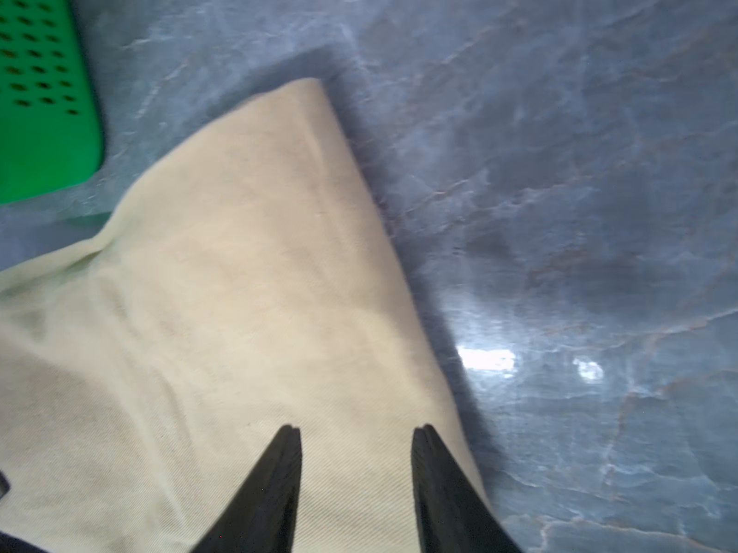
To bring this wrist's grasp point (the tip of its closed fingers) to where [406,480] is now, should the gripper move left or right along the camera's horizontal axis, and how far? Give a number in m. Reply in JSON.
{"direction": "right", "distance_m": 0.022}

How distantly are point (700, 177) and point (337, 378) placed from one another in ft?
0.479

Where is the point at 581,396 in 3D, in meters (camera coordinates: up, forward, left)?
(-0.045, 0.132, -0.085)

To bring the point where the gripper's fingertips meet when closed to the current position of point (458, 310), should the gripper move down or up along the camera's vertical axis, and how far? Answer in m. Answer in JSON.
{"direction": "up", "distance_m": 0.036}

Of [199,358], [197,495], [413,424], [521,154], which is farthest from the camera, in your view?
[197,495]

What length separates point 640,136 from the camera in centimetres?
10.5

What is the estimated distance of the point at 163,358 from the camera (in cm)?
17.7

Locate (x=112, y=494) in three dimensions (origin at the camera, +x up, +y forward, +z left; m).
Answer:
(-0.147, 0.214, 0.187)

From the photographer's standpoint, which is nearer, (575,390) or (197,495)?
(575,390)

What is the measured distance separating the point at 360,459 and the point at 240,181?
136 millimetres

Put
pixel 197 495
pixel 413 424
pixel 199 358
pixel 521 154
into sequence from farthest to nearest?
1. pixel 197 495
2. pixel 199 358
3. pixel 413 424
4. pixel 521 154

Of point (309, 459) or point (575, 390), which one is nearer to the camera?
point (575, 390)

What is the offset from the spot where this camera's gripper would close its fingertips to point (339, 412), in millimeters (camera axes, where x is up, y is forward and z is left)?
(-12, 55, 9)

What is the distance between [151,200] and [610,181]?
0.203 metres

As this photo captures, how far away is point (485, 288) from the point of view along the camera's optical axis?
0.438 feet

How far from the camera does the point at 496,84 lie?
0.114m

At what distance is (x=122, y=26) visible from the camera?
16.0 cm

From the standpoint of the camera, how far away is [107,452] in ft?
0.694

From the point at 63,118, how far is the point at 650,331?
30.1cm

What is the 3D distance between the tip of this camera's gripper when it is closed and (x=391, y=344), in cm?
5.0

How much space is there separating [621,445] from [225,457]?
0.644 ft

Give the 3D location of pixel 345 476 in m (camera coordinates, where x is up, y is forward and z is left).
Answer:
(-0.093, 0.156, 0.012)

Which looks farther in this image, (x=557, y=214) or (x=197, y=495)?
(x=197, y=495)

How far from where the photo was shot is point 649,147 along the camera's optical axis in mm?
105

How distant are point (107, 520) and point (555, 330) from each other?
31.7cm

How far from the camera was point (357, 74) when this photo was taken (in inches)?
5.01

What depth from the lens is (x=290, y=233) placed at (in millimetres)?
136
